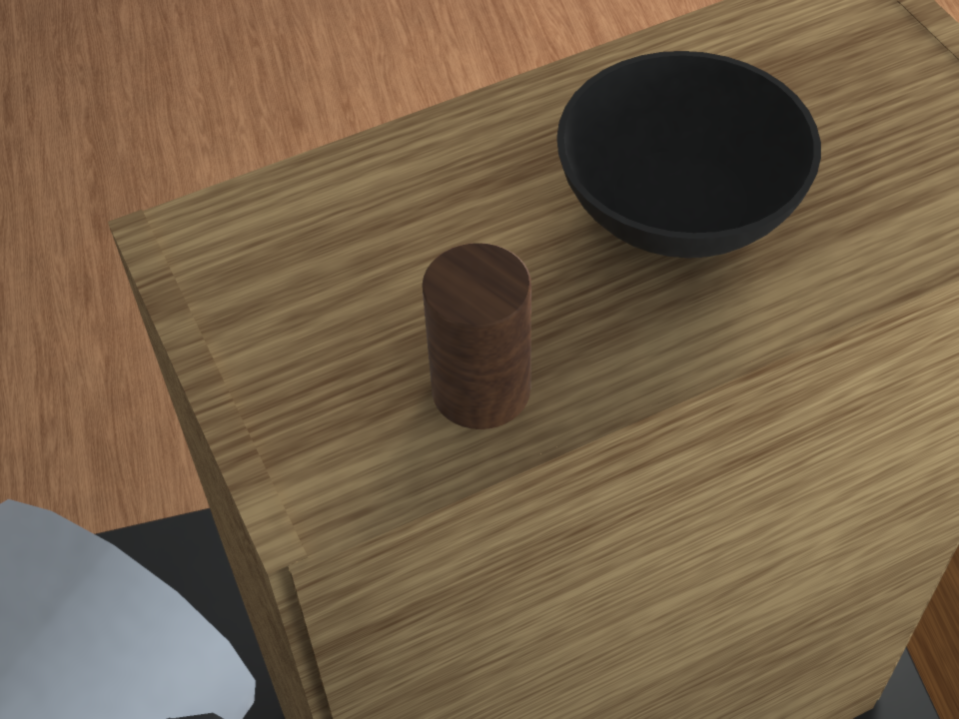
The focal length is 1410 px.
Looking at the spot at column 366, row 482 and the bowl @ column 687, row 152, what sits nearer the lens is the spot at column 366, row 482.
The actual distance between the cylinder @ column 479, row 334 and the bowl @ column 687, row 152 is close to 18 centimeters.
For the spot at column 105, row 548 versus the cylinder @ column 479, row 334, the deeper object is the cylinder @ column 479, row 334.
From the viewpoint of this photo, the spot at column 600, row 207 is 55 centimeters away.
The spot at column 766, row 54 appears at a camera distance of 66 centimeters.
The difference in camera distance, the spot at column 134, row 66 minus the spot at column 862, row 694, is 142 centimeters.
